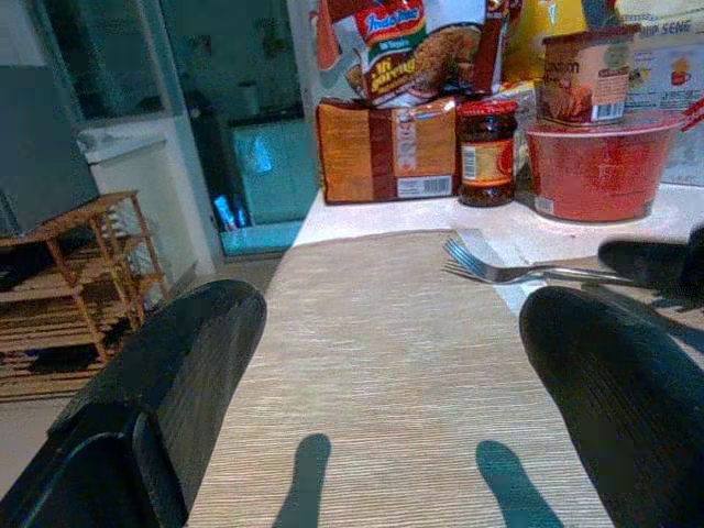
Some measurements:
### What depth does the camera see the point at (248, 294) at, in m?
0.095 m

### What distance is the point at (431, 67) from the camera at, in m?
0.462 m

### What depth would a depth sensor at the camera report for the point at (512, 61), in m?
0.500 m

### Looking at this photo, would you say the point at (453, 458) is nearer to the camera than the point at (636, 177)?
Yes

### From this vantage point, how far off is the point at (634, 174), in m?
0.364 m

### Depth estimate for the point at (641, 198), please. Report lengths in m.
0.377 m

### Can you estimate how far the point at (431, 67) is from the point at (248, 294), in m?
0.435 m

